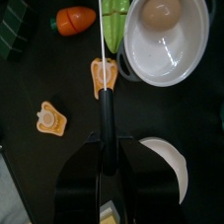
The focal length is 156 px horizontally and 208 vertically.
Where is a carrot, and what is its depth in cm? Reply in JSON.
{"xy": [77, 21], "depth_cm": 27.1}
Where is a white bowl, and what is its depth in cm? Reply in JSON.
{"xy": [170, 39], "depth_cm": 27.1}
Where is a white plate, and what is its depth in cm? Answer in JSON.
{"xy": [177, 163], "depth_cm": 26.7}
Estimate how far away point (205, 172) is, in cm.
28.4
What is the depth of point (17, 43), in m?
0.299
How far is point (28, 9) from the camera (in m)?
0.284
